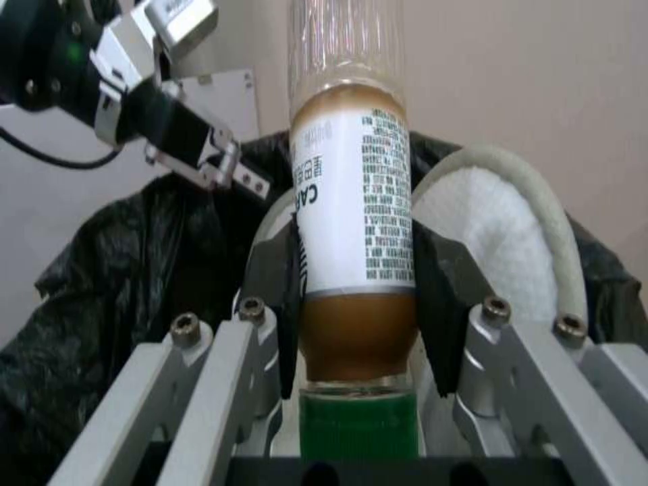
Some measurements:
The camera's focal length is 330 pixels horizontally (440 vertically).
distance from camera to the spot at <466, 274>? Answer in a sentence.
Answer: The spot at <466, 274> has a depth from the camera of 95 mm.
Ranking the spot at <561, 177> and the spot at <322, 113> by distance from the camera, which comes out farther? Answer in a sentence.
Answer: Comparing the spot at <561, 177> with the spot at <322, 113>, the object at greater depth is the spot at <561, 177>.
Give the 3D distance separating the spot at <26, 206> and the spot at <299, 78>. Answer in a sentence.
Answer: The spot at <26, 206> and the spot at <299, 78> sit about 797 mm from each other.
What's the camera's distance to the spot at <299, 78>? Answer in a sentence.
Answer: In this image, the depth of the spot at <299, 78> is roughly 130 mm.
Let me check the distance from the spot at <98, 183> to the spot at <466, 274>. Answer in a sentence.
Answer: The distance of the spot at <98, 183> from the spot at <466, 274> is about 865 mm.
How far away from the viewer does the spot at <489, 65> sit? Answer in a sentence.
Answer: The distance from the camera to the spot at <489, 65> is 584 mm.
